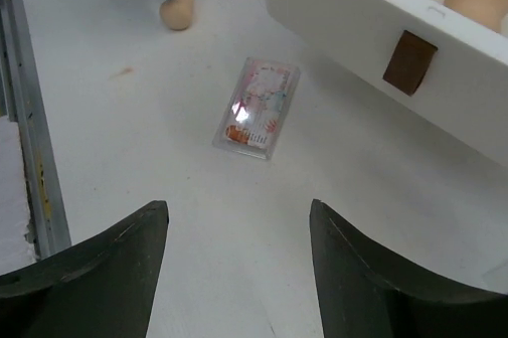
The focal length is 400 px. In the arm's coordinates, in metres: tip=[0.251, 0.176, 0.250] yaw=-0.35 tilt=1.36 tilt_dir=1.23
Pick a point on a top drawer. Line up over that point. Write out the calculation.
Top drawer: pixel (499, 91)
Where the gripper would land: (267, 303)
Offset right in the picture ≈ 0.126 m
Offset up in the picture ≈ 0.069 m
Picture right, in the arm's axes = (cos(yaw), sin(yaw)) = (cos(-0.35), sin(-0.35)) = (0.939, -0.343)
Picture up, in the arm's axes = (-sin(yaw), cos(yaw)) = (0.343, 0.939)
Move = offset right × picture right + offset up × picture up = 0.126 × (0.939, -0.343) + 0.069 × (0.343, 0.939) = (0.142, 0.022) m
New position = tip + move = (0.251, 0.176) + (0.142, 0.022) = (0.393, 0.198) m
Distance to move = √(0.142² + 0.022²) = 0.144 m
Lined up to begin with (within 0.02 m)? 0.144 ≥ 0.02, so no
